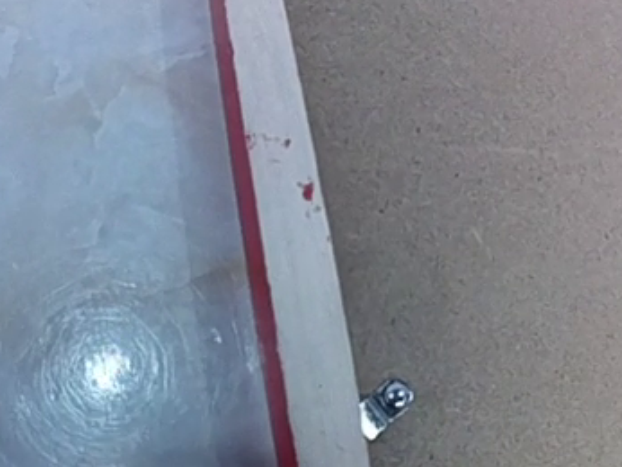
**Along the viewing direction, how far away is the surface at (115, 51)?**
From the lens, the surface at (115, 51) is about 16.3 cm away.

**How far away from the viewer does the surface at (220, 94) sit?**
The surface at (220, 94) is at a depth of 16.6 cm.

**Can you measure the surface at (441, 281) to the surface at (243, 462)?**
From the surface at (441, 281) to the surface at (243, 462) it is 6.4 cm.

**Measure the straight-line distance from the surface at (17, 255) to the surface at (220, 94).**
The actual distance between the surface at (17, 255) and the surface at (220, 94) is close to 6.7 cm.

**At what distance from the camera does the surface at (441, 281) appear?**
The surface at (441, 281) appears at a camera distance of 15.4 cm.

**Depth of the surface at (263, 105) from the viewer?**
The surface at (263, 105) appears at a camera distance of 14.6 cm.

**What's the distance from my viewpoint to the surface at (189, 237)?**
The surface at (189, 237) has a depth from the camera of 15.1 cm.

